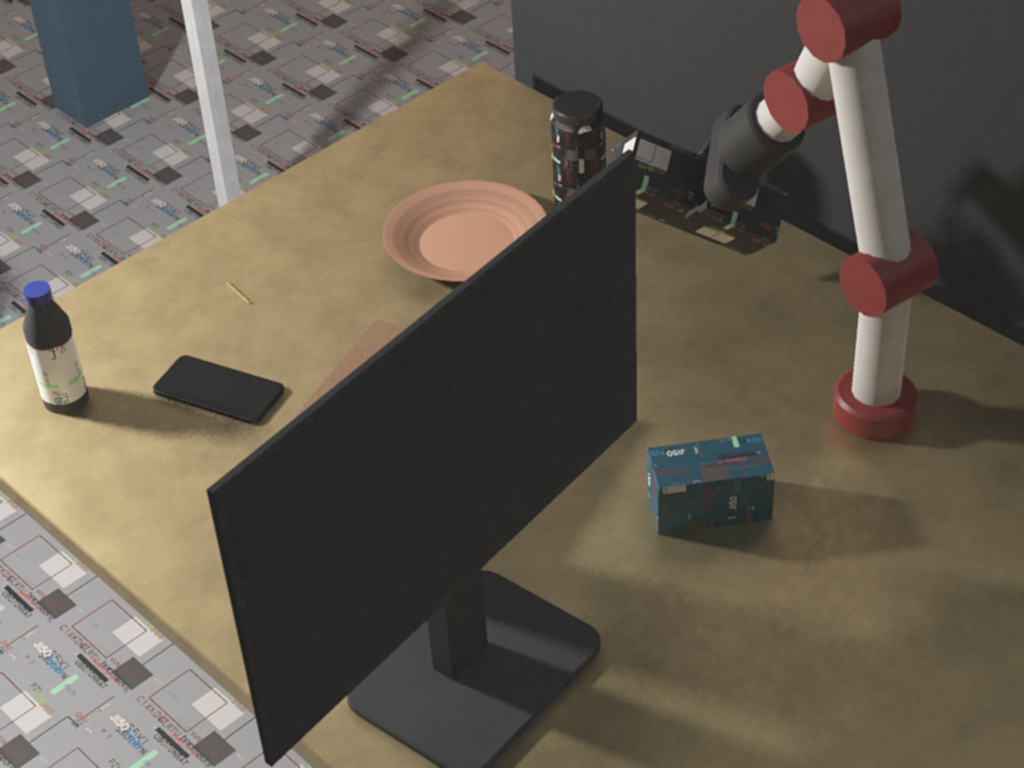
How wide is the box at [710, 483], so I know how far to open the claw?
9 centimeters
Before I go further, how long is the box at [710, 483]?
13 centimeters
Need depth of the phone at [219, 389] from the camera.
221 centimeters
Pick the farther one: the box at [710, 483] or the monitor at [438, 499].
the box
